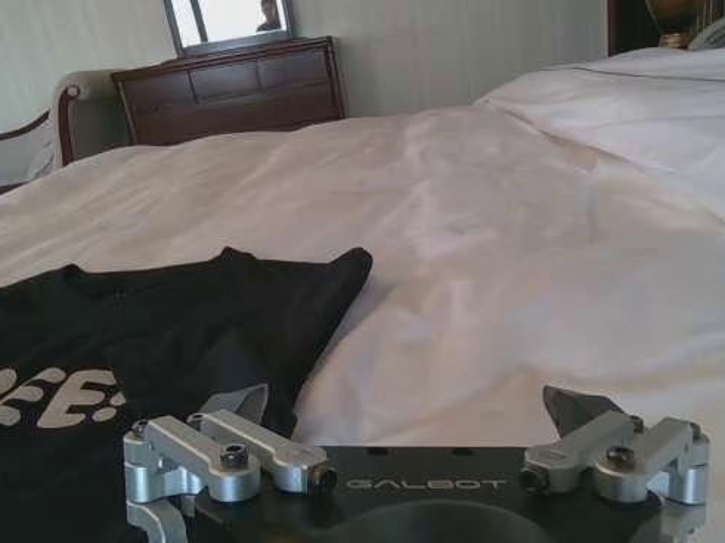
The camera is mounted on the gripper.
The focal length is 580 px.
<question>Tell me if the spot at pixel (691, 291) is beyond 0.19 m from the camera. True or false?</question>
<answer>True</answer>
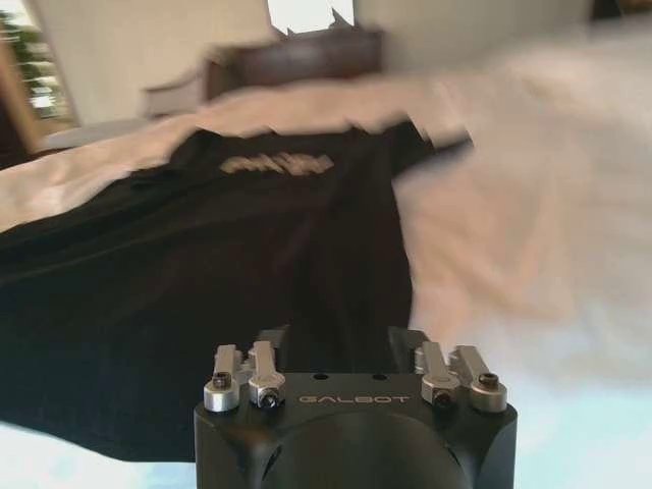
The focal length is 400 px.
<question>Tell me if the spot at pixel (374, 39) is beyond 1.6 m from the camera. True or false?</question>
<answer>True</answer>
